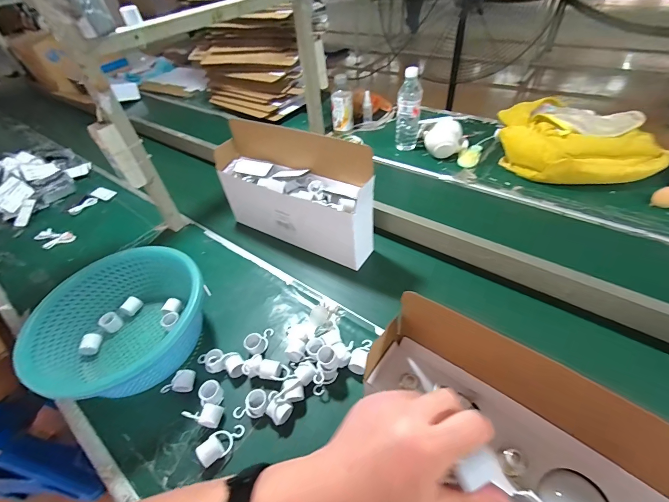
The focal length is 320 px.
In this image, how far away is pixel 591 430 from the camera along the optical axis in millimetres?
294

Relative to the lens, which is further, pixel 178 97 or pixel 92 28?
pixel 178 97

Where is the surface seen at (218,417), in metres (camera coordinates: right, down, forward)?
(-0.173, 0.250, 0.484)

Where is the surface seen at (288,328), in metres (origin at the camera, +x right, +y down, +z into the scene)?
(-0.084, 0.140, 0.588)

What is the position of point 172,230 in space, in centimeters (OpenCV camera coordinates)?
(-42.0, -5.3, 83.9)

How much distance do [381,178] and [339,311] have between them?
528 millimetres

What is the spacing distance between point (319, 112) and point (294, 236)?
0.562 meters

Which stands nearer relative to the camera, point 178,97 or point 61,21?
point 61,21

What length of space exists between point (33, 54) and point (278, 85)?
1.228m

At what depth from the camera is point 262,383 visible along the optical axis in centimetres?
53.0

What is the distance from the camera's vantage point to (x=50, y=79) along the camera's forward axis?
154.5cm

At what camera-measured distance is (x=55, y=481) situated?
3.291 feet

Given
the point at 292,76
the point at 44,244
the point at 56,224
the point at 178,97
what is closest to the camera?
the point at 44,244

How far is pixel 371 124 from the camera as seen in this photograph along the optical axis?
1166 mm

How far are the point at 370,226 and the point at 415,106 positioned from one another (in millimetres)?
469

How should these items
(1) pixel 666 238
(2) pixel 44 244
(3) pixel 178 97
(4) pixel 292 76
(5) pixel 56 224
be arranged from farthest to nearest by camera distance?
(3) pixel 178 97
(4) pixel 292 76
(5) pixel 56 224
(2) pixel 44 244
(1) pixel 666 238

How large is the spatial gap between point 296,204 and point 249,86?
0.849m

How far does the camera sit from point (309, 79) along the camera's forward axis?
1016 millimetres

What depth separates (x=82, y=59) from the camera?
531 millimetres

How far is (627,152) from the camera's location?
0.757 meters

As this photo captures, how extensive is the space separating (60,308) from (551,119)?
1.187 meters

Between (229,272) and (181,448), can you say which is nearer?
(181,448)

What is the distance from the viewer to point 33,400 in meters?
0.946
